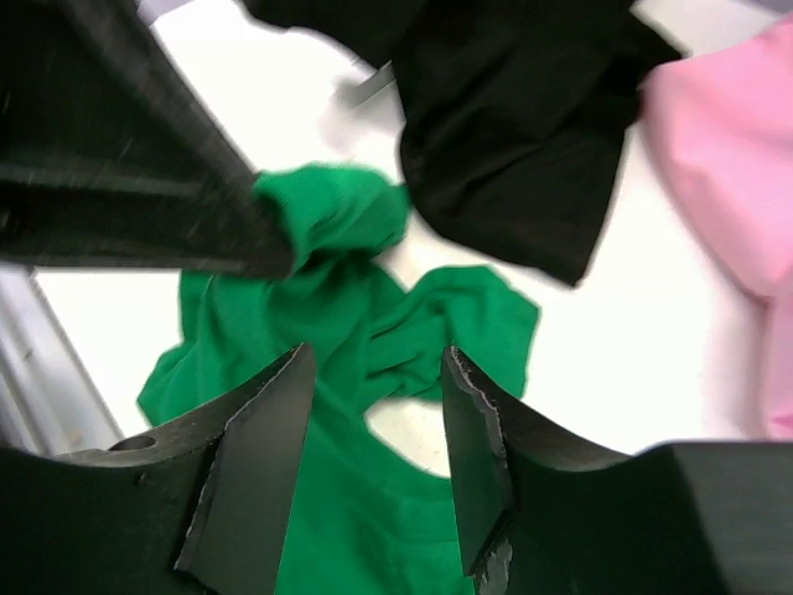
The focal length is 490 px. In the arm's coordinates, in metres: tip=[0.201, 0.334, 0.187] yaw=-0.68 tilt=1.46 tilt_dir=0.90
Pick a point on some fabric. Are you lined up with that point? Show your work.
Fabric: pixel (373, 529)
Going straight down, the gripper lands at: (404, 468)
Offset right in the image ≈ -0.014 m
Offset up in the image ≈ -0.032 m
Image right, in the arm's axes = (cos(yaw), sin(yaw)) = (cos(-0.68), sin(-0.68)) = (0.778, -0.629)
Image up, in the arm's axes = (-sin(yaw), cos(yaw)) = (0.629, 0.778)
Move = offset right × image right + offset up × image up = -0.014 × (0.778, -0.629) + (-0.032) × (0.629, 0.778) = (-0.031, -0.016) m
Goal = tip + move = (0.201, 0.334) + (-0.031, -0.016) = (0.170, 0.318) m
Length of the move = √((-0.031)² + (-0.016)²) = 0.035 m
Lined up (within 0.02 m)? 0.035 ≥ 0.02, so no
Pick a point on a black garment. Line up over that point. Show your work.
Black garment: pixel (518, 93)
Going straight down, the gripper lands at: (404, 468)
Offset right in the image ≈ 0.098 m
Offset up in the image ≈ 0.312 m
Image right, in the arm's axes = (cos(yaw), sin(yaw)) = (cos(-0.68), sin(-0.68)) = (0.778, -0.629)
Image up, in the arm's axes = (-sin(yaw), cos(yaw)) = (0.629, 0.778)
Move = offset right × image right + offset up × image up = 0.098 × (0.778, -0.629) + 0.312 × (0.629, 0.778) = (0.272, 0.181) m
Goal = tip + move = (0.201, 0.334) + (0.272, 0.181) = (0.473, 0.515) m
Length of the move = √(0.272² + 0.181²) = 0.327 m
Lined up before the move (within 0.02 m)? 0.327 ≥ 0.02, so no
